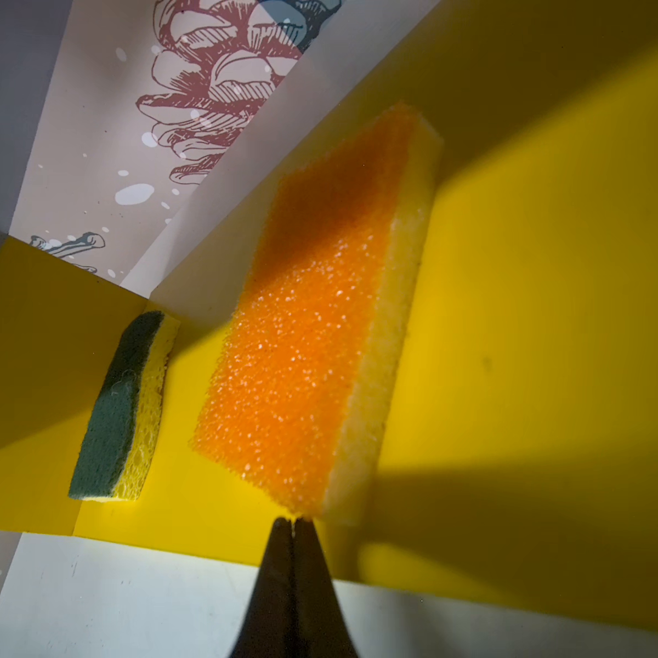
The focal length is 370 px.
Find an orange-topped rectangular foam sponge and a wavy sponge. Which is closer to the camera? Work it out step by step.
Orange-topped rectangular foam sponge: pixel (293, 417), depth ~ 10.2 cm
Wavy sponge: pixel (117, 448), depth ~ 20.4 cm
Compare the depths: 10.2 < 20.4
Closer: orange-topped rectangular foam sponge
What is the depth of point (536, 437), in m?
0.07
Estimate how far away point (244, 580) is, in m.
0.14
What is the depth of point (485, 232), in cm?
9.4
